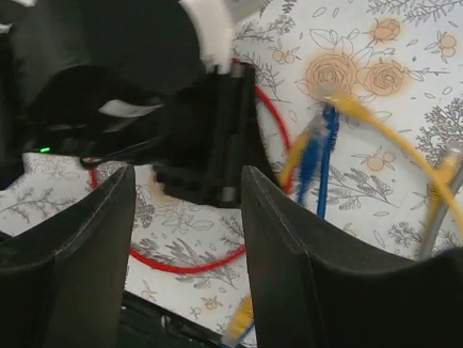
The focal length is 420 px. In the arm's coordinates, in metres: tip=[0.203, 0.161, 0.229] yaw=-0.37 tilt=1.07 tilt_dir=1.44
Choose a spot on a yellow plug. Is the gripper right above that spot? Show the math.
Yellow plug: pixel (244, 316)
Going straight down, the gripper lands at: (293, 182)
Gap right in the picture ≈ -0.044 m
Gap up in the picture ≈ -0.111 m
Picture right, in the arm's axes = (cos(yaw), sin(yaw)) = (cos(-0.37), sin(-0.37)) = (0.932, -0.362)
Picture up, in the arm's axes = (-sin(yaw), cos(yaw)) = (0.362, 0.932)
Move = gap right × picture right + gap up × picture up = -0.044 × (0.932, -0.362) + (-0.111) × (0.362, 0.932) = (-0.081, -0.088) m
New position = tip + move = (0.203, 0.161) + (-0.081, -0.088) = (0.122, 0.073) m
Distance to move = √((-0.081)² + (-0.088)²) = 0.120 m
Lined up (within 0.02 m)? 0.120 ≥ 0.02, so no
